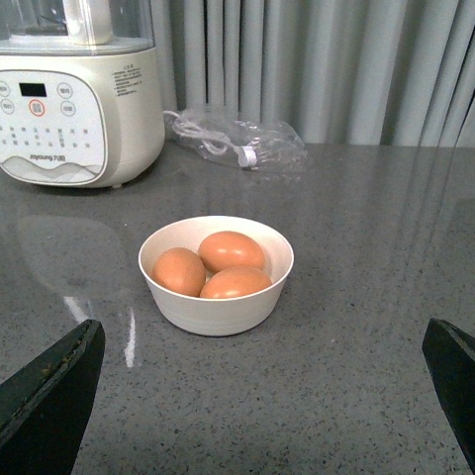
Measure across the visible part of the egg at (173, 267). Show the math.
Actual size ~ 4.2 cm
Opposite edges: (156, 259), (204, 281)
Apparent size = sqrt((204 - 156)**2 + (281 - 259)**2) = 53 px
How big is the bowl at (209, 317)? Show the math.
Actual size ~ 10.8 cm
Opposite edges: (143, 276), (287, 276)
Apparent size = 287 - 143 = 144 px
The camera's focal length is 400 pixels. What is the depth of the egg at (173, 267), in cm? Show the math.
Depth = focal length * actual size / apparent size = 400 * 4.2 / 53 = 31.7 cm
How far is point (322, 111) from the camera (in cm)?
68.8
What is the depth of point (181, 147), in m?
0.68
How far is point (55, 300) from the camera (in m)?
0.33
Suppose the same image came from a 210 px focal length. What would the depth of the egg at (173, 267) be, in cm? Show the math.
Depth = focal length * actual size / apparent size = 210 * 4.2 / 53 = 16.6 cm
